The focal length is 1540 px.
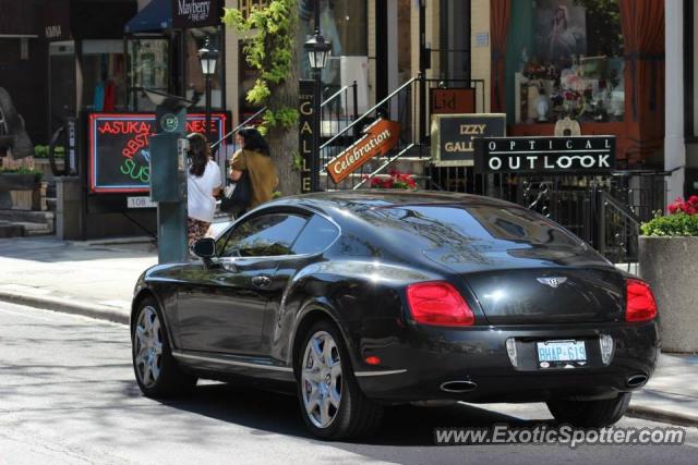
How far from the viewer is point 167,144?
656 inches

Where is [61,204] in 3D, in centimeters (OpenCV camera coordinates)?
(-463, -46, 2486)

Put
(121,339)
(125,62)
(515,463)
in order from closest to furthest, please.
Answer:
1. (515,463)
2. (121,339)
3. (125,62)

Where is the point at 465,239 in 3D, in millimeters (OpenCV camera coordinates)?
(687, 39, 9125)

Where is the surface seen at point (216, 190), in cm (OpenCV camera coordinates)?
(-152, -49, 1770)

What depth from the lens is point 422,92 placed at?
24297 millimetres

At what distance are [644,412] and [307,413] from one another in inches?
94.6

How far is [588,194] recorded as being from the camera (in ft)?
56.0

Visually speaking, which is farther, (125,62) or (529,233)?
(125,62)

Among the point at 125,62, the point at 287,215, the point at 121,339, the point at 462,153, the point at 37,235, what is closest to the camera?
the point at 287,215

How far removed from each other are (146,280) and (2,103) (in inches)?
963

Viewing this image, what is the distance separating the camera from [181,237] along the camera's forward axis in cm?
1680

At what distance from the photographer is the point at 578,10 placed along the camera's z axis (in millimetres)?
23109

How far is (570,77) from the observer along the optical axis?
23.1 meters

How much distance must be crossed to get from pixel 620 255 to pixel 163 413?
8.31m

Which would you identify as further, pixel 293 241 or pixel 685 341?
pixel 685 341

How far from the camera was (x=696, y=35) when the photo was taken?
68.9 feet

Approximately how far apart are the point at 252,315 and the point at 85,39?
2499cm

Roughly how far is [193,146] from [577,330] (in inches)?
379

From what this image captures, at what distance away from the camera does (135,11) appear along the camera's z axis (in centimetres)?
3331

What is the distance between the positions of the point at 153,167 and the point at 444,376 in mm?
8936

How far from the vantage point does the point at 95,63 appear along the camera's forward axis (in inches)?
1352

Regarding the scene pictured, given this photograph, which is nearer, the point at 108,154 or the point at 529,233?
the point at 529,233
